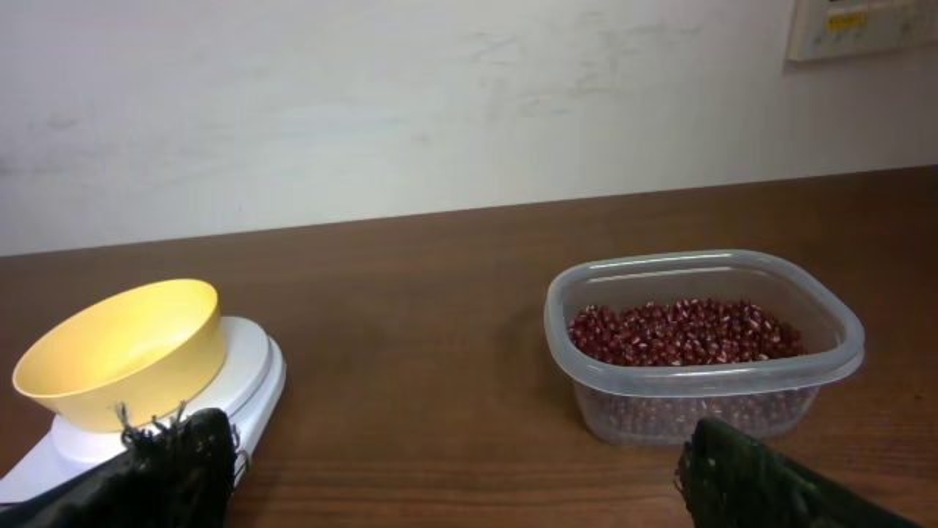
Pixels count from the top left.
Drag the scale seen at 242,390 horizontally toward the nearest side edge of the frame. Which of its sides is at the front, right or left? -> left
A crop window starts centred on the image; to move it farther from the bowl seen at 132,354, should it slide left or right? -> right
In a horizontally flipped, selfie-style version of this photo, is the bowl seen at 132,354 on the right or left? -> right
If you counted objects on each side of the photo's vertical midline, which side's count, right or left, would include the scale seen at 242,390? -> left
